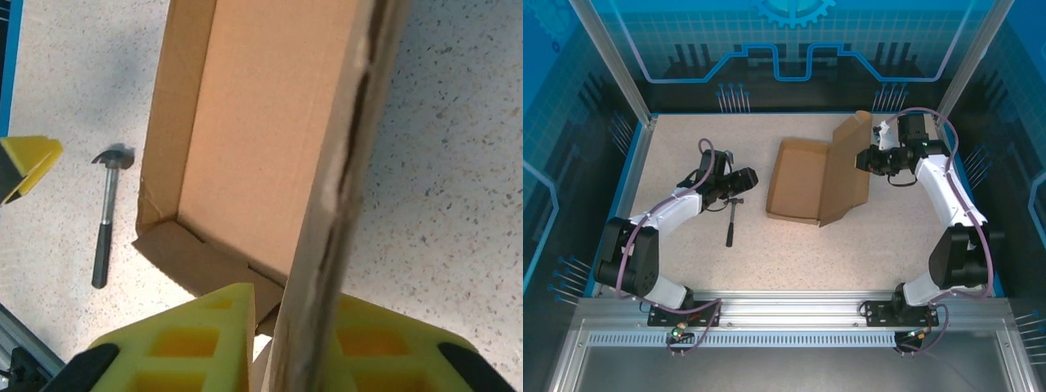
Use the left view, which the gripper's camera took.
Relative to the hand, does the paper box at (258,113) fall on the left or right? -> Left.
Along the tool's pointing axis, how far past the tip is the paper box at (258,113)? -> Approximately 0.244 metres.
